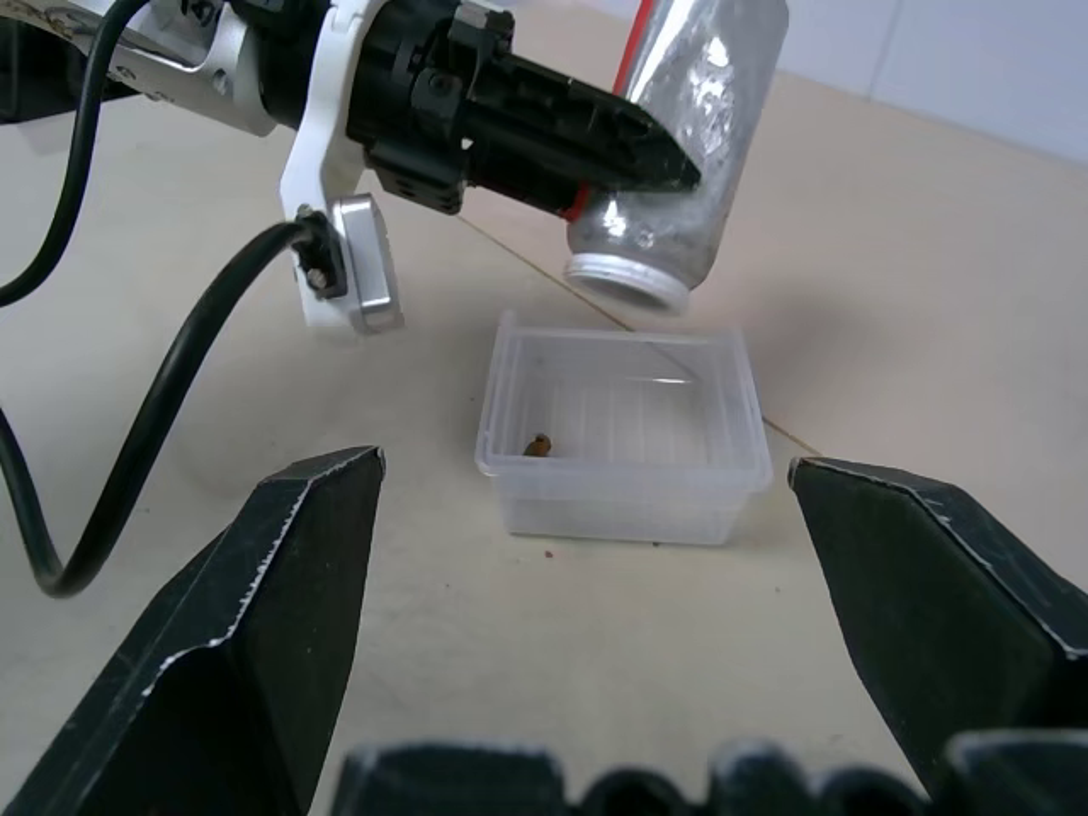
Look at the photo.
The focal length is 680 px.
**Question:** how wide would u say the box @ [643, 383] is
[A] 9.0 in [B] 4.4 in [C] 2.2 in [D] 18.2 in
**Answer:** B

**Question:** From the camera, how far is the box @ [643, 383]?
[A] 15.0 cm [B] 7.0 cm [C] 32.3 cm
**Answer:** C

